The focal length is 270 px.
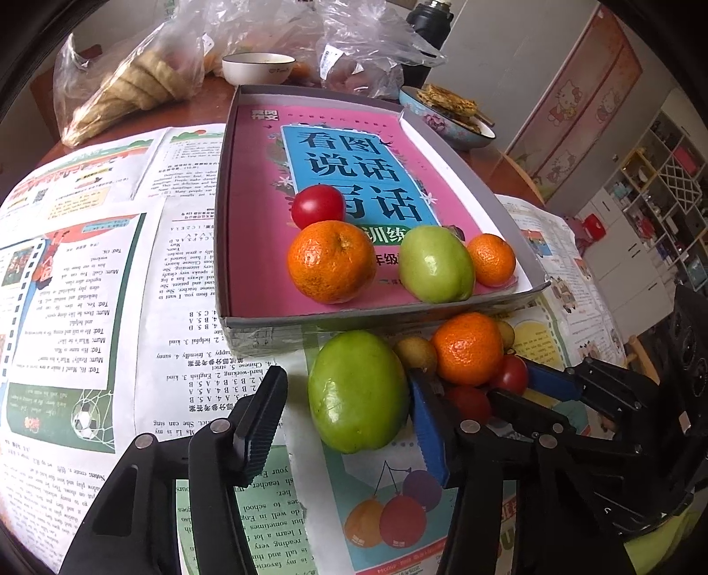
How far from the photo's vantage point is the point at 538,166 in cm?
143.7

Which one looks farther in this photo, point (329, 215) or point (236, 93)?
point (236, 93)

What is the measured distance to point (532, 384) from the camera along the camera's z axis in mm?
146

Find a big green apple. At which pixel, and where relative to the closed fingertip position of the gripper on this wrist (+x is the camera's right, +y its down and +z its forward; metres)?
(357, 392), offset (0.004, -0.002, -0.033)

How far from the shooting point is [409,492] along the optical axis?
4.34 inches

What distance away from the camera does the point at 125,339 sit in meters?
0.108

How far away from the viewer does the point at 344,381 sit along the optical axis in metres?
0.099

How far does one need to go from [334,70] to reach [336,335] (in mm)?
418

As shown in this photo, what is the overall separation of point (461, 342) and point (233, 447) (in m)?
0.111

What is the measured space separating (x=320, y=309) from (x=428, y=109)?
0.363 m

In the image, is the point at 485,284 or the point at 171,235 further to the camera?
the point at 485,284

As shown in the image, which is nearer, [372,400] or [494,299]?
[372,400]

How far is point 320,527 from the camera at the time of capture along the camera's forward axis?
9.2cm

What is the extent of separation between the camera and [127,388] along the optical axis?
9.7 cm

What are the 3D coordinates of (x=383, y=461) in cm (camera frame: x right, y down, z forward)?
(1.7, 7.8, 11.7)

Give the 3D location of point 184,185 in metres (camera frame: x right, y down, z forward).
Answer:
(-0.130, -0.093, 0.173)

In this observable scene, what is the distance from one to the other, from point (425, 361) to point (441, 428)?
4.9cm

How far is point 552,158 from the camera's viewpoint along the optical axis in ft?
4.467
